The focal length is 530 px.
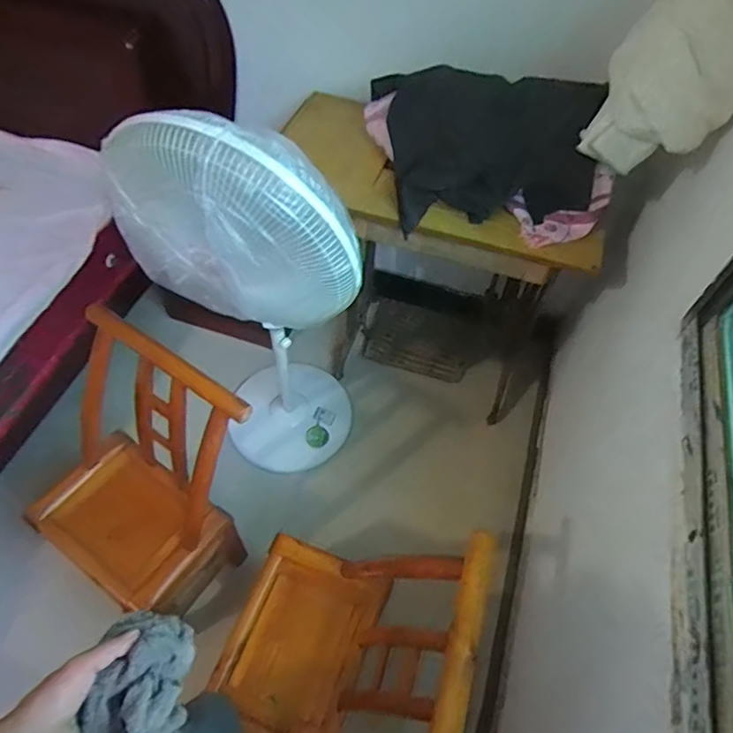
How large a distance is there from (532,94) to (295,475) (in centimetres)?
113.3

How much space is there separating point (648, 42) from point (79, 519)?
135.0 cm

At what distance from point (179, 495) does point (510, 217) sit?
92.7cm

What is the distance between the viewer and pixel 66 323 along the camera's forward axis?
4.182 ft

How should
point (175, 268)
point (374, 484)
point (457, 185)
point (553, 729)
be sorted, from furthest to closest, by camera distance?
point (374, 484)
point (457, 185)
point (553, 729)
point (175, 268)

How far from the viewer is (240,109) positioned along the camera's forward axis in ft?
5.726

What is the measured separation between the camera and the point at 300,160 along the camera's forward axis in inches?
27.47

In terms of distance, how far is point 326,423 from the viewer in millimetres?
1616

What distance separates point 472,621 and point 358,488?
82.4cm

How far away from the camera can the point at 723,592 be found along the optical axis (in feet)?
1.806

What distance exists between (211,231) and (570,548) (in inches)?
35.75

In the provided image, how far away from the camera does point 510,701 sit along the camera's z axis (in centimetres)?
109.0

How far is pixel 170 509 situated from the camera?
1071mm

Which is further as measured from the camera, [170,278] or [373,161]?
[373,161]

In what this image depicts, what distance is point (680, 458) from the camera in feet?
2.310

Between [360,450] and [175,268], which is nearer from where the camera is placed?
[175,268]

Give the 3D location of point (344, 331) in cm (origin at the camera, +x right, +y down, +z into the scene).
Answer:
(-7.0, -11.3, 171.6)

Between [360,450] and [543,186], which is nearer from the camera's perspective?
[543,186]

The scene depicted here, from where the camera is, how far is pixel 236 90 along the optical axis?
5.606 ft

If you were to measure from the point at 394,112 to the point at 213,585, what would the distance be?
123.2cm

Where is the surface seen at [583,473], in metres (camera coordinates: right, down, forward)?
(0.490, 0.243, 1.194)

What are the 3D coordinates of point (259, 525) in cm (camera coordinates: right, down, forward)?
(-30.0, 44.3, 147.6)

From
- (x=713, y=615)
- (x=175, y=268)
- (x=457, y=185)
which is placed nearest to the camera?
(x=713, y=615)
